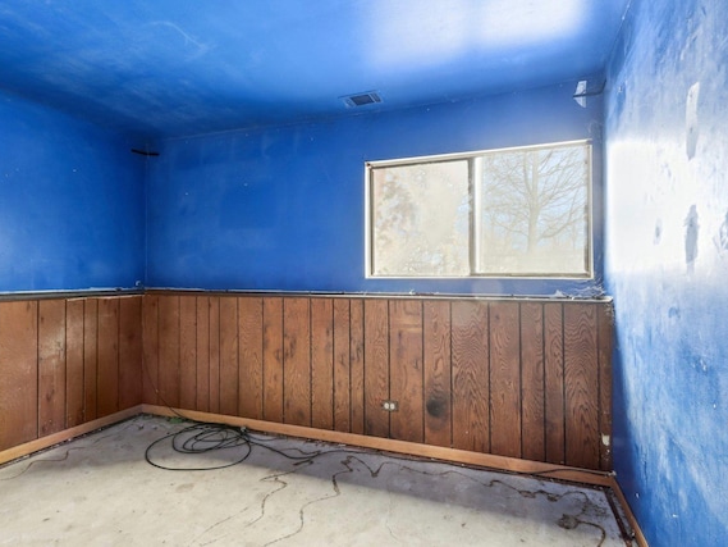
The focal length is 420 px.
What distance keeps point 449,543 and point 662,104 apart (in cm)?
194

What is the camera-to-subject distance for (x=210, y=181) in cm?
356

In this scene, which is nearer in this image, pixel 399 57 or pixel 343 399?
pixel 399 57

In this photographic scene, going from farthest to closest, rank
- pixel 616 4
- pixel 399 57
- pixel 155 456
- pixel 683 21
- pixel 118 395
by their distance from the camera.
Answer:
pixel 118 395 > pixel 155 456 > pixel 399 57 > pixel 616 4 > pixel 683 21

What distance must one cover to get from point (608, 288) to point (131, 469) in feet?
9.95

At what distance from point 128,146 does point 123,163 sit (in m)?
0.16

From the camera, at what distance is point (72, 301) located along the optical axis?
3.02m

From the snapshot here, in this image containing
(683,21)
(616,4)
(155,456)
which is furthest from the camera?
(155,456)

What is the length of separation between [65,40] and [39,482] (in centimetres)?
242

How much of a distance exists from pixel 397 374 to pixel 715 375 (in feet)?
6.17

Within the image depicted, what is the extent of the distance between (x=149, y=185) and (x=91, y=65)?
1454 mm

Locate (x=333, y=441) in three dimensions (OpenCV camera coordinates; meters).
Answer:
(-0.21, 1.18, 2.91)

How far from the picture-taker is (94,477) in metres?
2.44

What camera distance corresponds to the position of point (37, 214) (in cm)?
296

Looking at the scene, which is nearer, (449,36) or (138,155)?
(449,36)

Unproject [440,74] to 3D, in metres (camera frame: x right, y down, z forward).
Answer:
(0.46, -1.19, 2.48)

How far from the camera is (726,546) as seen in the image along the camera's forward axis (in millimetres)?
1022

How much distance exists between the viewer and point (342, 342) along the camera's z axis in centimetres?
291

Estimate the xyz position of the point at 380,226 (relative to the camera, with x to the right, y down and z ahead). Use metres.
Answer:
(0.12, -0.35, 3.07)

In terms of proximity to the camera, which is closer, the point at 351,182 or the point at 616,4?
the point at 616,4

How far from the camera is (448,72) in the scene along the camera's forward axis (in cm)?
245

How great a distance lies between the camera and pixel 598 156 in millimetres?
2490

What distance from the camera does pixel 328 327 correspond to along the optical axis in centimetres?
296
